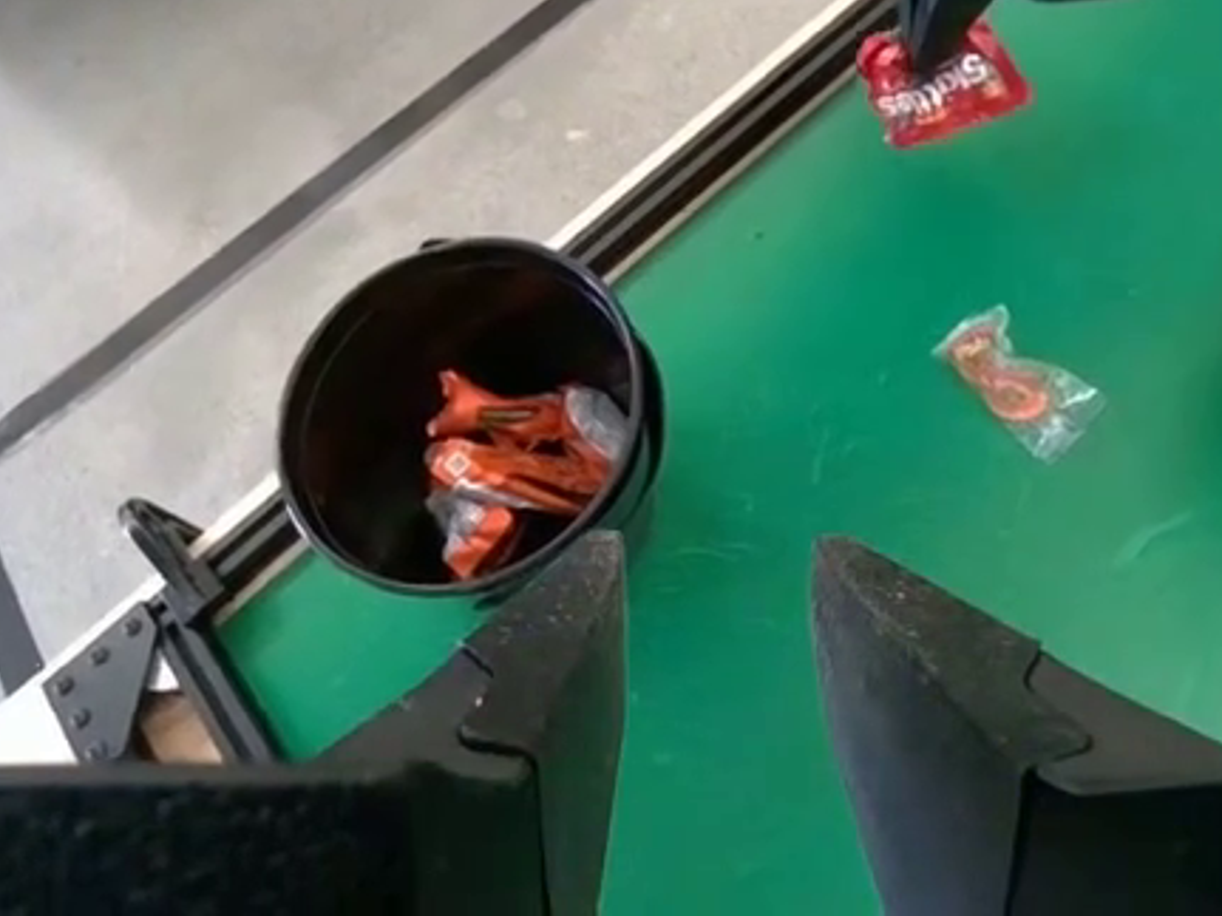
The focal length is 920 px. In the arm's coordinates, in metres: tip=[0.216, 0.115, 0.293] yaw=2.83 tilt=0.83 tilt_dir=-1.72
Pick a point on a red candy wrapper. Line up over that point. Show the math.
Red candy wrapper: at (973, 92)
Where the gripper would land: (797, 790)
Error right in the image ≈ 0.111 m
Error up in the image ≈ 0.311 m
Image right, in the arm's axes = (cos(yaw), sin(yaw)) = (cos(2.83), sin(2.83)) = (-0.952, 0.307)
Image up, in the arm's axes = (-sin(yaw), cos(yaw)) = (-0.307, -0.952)
Move = error right * image right + error up * image up = 0.111 * (-0.952, 0.307) + 0.311 * (-0.307, -0.952) = (-0.201, -0.262) m
Goal = tip + move = (0.216, 0.115) + (-0.201, -0.262) = (0.015, -0.147) m
Length of the move = sqrt((-0.201)^2 + (-0.262)^2) = 0.330 m
Lined up already (within 0.02 m)? 0.330 >= 0.02, so no
